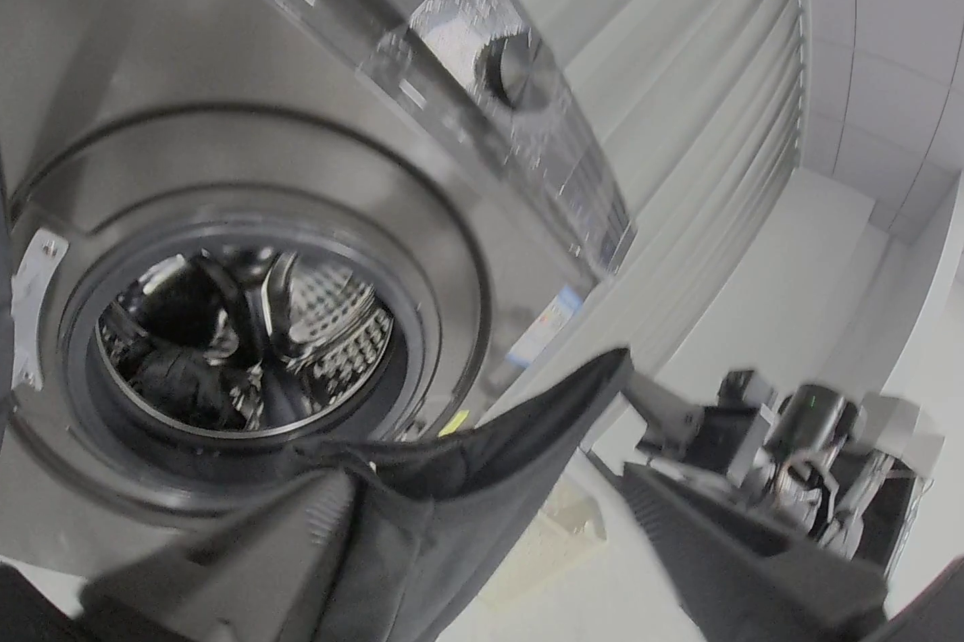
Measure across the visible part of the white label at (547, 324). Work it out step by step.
True span ≈ 11.7 cm
Opposite edges: (514, 363), (575, 293)
Span in pixels = √((575 − 514)² + (363 − 293)²) = 93 px
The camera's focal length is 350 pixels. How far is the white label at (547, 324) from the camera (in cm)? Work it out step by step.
Distance from the camera = focal length × true span ÷ span in pixels = 350 × 11.7 ÷ 93 = 44.0 cm
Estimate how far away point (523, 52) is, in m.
0.210
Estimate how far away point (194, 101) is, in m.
0.141
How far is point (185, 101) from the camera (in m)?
0.138
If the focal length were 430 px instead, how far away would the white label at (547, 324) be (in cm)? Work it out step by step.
Distance from the camera = focal length × true span ÷ span in pixels = 430 × 11.7 ÷ 93 = 54.1 cm
